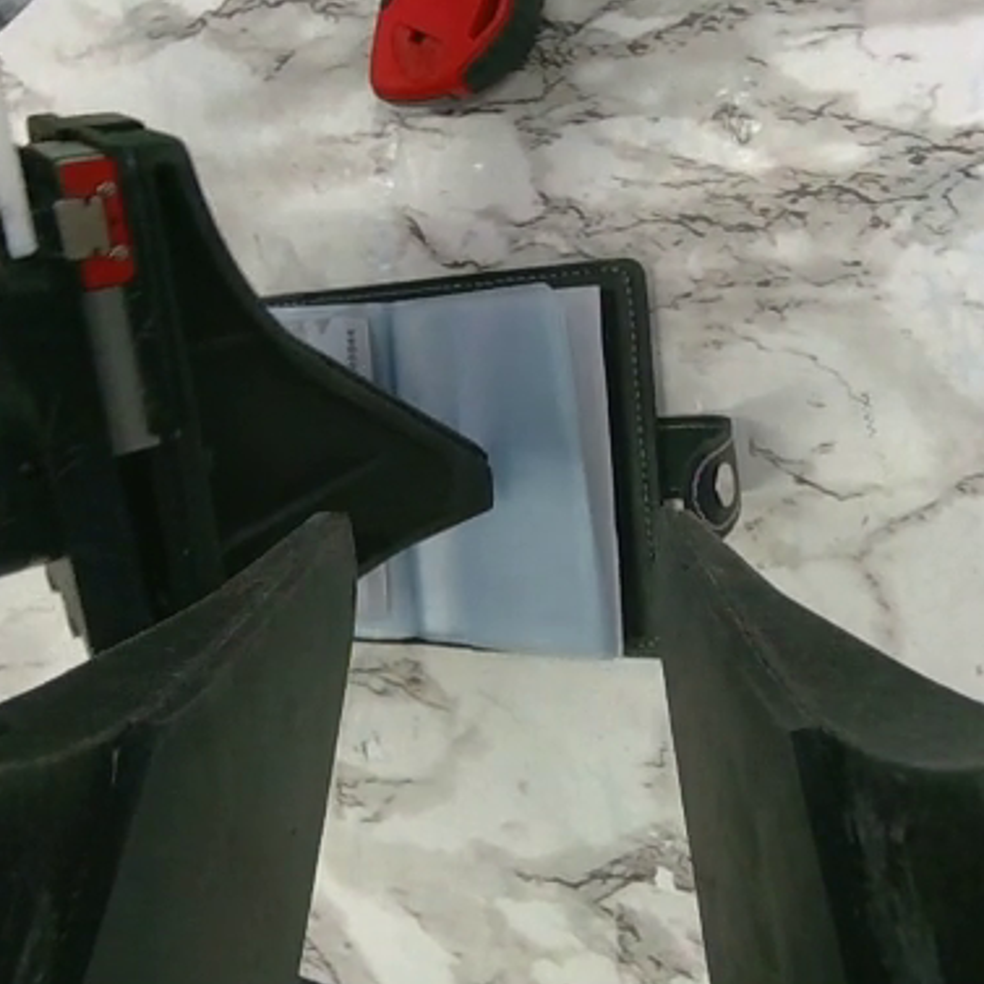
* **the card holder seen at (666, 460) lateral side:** Right
